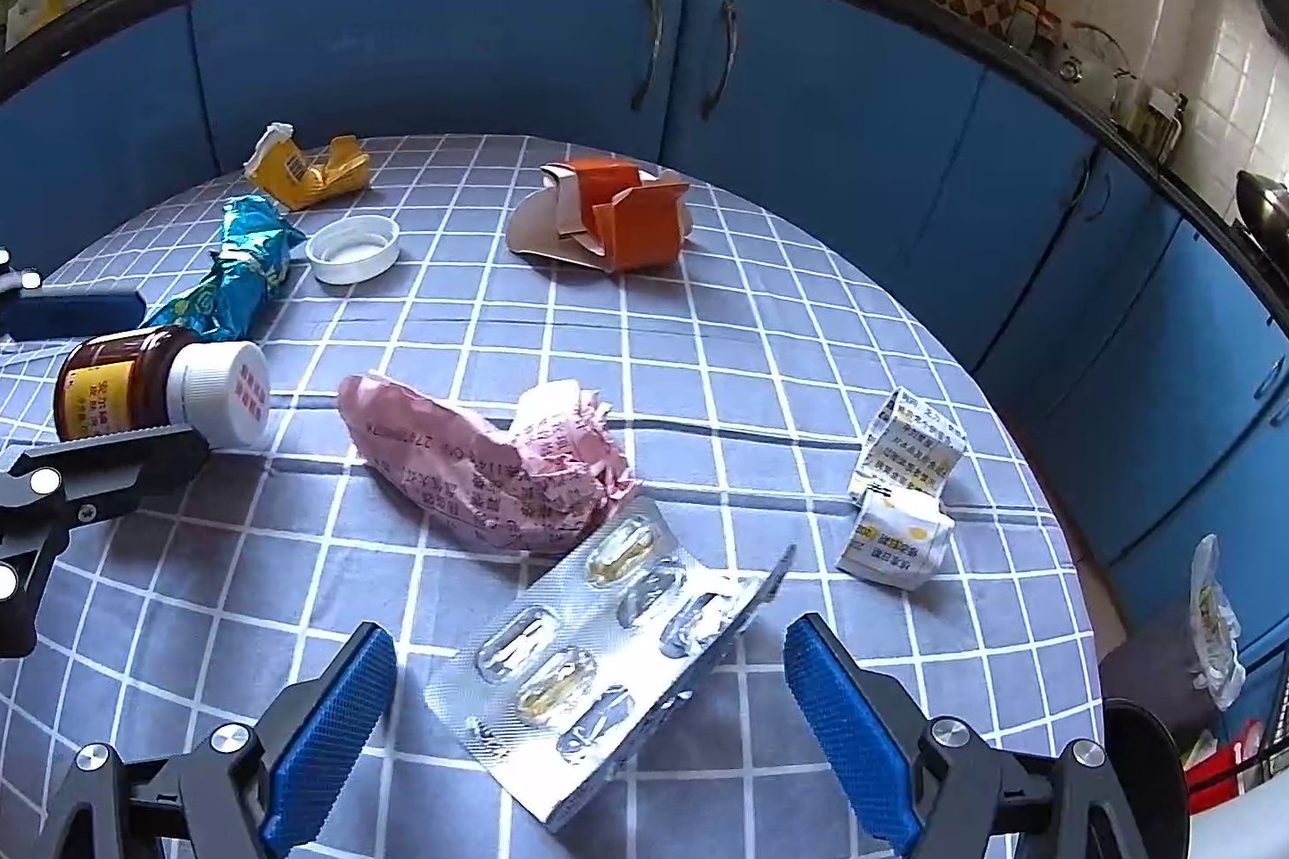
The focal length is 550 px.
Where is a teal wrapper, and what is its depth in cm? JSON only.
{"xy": [255, 240], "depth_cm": 17.2}
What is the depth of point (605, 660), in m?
0.121
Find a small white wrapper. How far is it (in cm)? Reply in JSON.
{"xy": [899, 538], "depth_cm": 13.0}
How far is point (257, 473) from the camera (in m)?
0.142
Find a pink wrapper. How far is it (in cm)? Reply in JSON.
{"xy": [532, 485], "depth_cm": 12.2}
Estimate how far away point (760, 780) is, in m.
0.107
